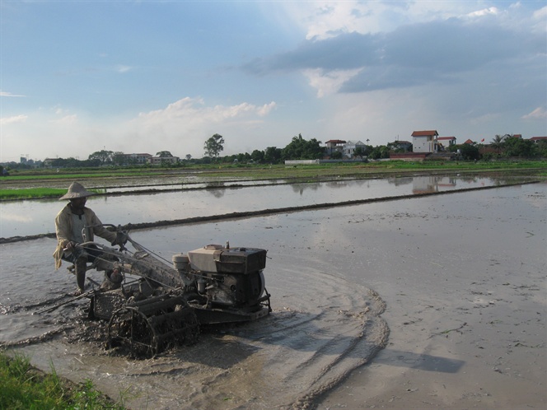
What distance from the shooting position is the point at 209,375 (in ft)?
14.1

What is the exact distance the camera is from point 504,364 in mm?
4467

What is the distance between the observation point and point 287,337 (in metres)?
5.19

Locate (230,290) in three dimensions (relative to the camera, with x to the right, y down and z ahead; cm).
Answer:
(-47, 92, 506)

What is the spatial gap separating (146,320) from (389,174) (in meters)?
40.2

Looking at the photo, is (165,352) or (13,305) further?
(13,305)

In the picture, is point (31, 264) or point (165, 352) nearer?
point (165, 352)

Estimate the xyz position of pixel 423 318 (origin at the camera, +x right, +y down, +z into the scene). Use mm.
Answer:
(1827, 1384, 5744)

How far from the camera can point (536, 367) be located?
4377mm

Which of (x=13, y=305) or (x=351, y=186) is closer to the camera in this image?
(x=13, y=305)

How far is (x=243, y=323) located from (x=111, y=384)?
1713 millimetres

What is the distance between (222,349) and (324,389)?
50.7 inches

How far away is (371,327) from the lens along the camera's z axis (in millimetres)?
5460

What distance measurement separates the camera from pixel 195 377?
424cm

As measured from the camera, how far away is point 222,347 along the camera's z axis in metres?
4.92

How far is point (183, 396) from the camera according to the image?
3.92m

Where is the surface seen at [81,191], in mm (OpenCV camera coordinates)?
(-2369, -167, 5795)

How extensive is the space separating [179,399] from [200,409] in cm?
26

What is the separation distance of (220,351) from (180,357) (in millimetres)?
411

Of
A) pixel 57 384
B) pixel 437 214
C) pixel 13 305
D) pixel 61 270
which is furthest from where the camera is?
pixel 437 214

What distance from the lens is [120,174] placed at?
153 feet

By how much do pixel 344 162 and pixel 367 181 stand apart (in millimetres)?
45328

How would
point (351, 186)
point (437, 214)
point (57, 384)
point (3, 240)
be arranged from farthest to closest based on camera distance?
point (351, 186) → point (437, 214) → point (3, 240) → point (57, 384)
